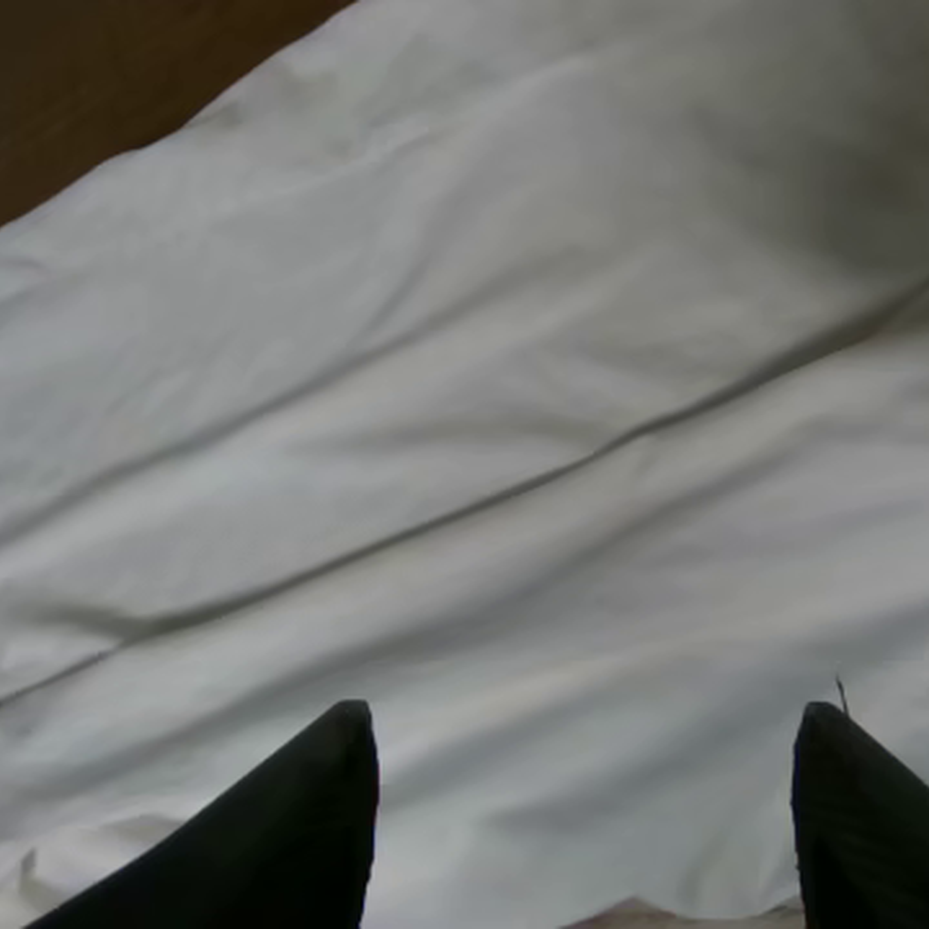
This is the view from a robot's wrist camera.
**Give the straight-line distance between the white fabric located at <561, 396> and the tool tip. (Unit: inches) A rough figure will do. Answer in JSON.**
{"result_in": 7}

